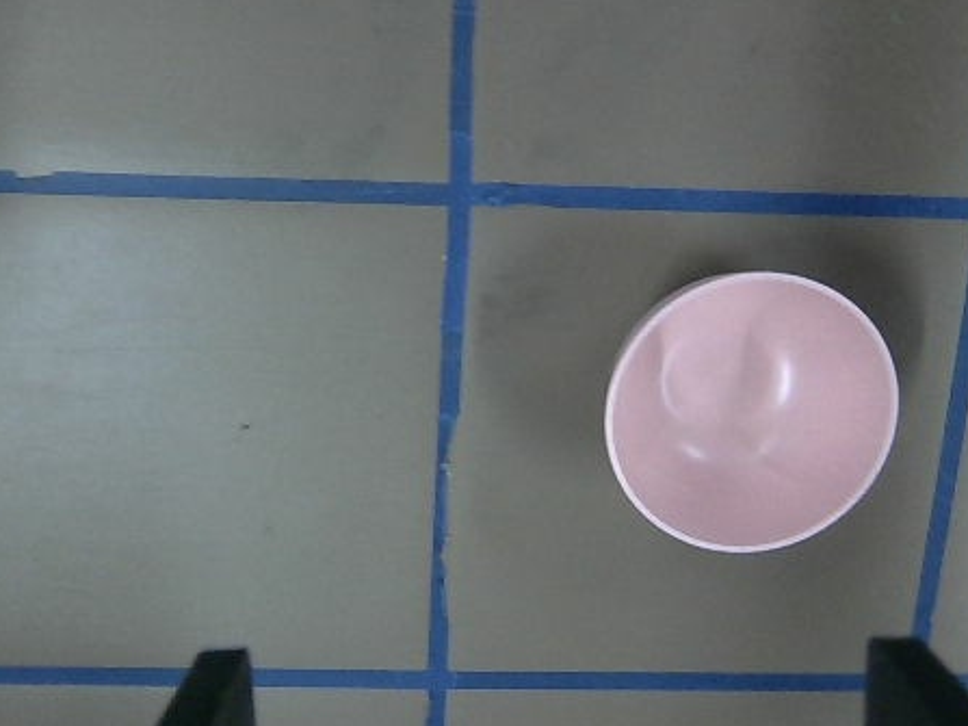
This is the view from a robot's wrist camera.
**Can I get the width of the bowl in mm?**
122mm

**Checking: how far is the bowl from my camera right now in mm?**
461mm

